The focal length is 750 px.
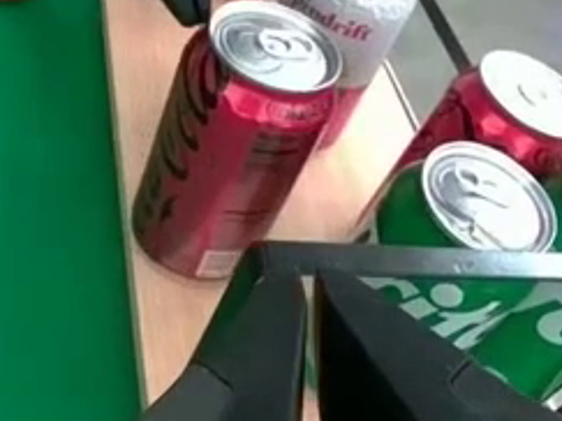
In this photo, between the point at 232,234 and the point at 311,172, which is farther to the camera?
the point at 311,172

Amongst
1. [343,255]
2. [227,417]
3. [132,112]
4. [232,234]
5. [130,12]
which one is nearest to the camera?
[227,417]

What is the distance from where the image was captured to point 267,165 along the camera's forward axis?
30.2cm

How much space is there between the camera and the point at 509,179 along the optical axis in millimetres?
279

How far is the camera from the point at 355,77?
39.3cm

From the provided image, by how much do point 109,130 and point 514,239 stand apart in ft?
0.907

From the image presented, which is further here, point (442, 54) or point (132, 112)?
point (442, 54)

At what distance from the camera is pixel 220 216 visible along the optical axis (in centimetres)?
32.2

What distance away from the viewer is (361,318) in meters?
0.087

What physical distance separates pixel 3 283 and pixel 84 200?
7.0 centimetres

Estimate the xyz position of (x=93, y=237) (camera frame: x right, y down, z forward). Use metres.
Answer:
(-0.102, 0.014, 0.402)

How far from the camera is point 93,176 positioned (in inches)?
16.86

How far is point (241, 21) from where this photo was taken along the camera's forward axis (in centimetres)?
29.1

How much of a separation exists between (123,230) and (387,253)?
190mm

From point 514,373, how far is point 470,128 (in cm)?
10.6

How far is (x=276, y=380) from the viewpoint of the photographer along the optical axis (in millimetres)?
72

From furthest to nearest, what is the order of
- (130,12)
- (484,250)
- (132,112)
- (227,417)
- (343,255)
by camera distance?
(130,12)
(132,112)
(484,250)
(343,255)
(227,417)

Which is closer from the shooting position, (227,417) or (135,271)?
(227,417)

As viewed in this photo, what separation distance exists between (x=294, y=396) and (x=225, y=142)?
227mm

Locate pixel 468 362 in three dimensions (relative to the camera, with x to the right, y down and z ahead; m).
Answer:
(0.019, 0.015, 0.077)

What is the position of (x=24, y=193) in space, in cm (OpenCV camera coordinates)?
(-14.1, -1.0, 40.4)

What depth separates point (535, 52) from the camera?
2491 mm

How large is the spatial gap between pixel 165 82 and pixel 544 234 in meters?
0.250
